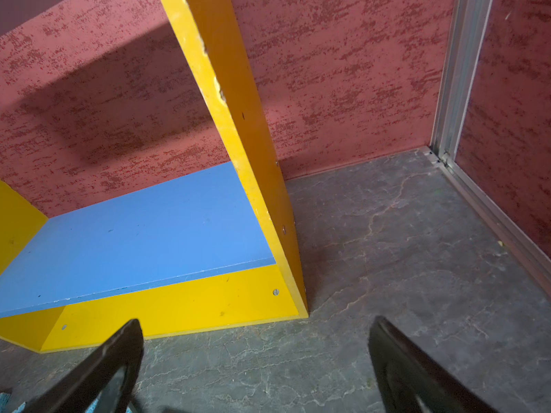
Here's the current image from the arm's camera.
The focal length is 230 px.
What depth would a depth sensor at the camera report for pixel (66, 113)? Use inches. Round it. Number only. 17
Pixel (394, 314) and pixel (125, 180): which one is nearer to the camera? pixel (394, 314)
Could you check which is nearer to the camera, pixel (413, 140) or pixel (372, 75)? pixel (372, 75)
What's the distance from my viewpoint to pixel (9, 401)? Use inches. Round it. Number only. 14
Can you tell how far pixel (442, 130) is from the camera? Use inches. Round it. Number only. 19
